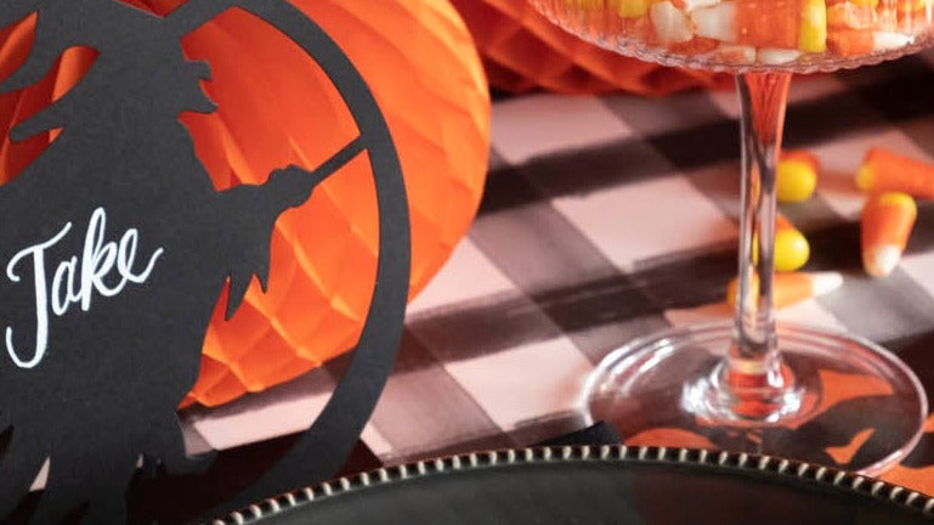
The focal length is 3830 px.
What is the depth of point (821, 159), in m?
0.911
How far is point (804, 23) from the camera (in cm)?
76.2
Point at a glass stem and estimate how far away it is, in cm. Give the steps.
Location: (756, 275)
Edge pixels: (756, 417), (762, 74)
Size in pixels = √((762 - 756)² + (417 - 74)²) = 343 px
Real size ≈ 7.3 cm
Distance from the camera = focal length · real size / size in pixels = 3830 · 7.3 / 343 = 81.5 cm
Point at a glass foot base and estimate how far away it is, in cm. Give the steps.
Location: (770, 422)
Edge pixels: (589, 384), (926, 410)
Size in pixels = √((926 - 589)² + (410 - 384)²) = 338 px
Real size ≈ 7.3 cm
Distance from the camera = focal length · real size / size in pixels = 3830 · 7.3 / 338 = 82.7 cm
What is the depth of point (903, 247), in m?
0.876
